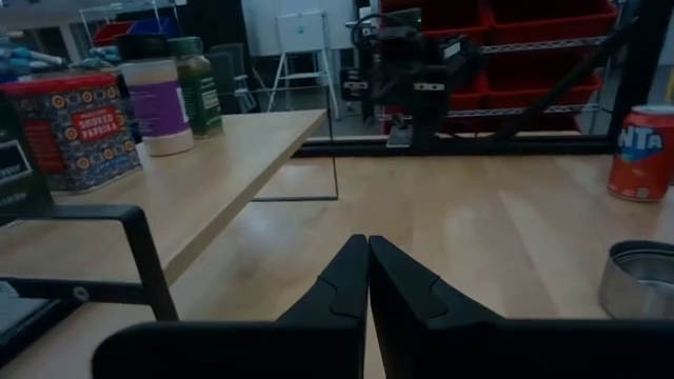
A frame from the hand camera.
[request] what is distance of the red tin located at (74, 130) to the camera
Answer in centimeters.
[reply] It's roughly 24.5 centimeters from the lens.
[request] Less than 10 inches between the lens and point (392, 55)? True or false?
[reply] false
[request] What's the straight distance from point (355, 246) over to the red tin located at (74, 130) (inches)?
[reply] It comes to 10.1 inches.
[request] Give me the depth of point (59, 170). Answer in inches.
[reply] Point (59, 170) sits about 9.7 inches away.
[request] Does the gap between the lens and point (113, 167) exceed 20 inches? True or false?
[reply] false
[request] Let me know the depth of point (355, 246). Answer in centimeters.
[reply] Estimated at 9.4 centimeters.
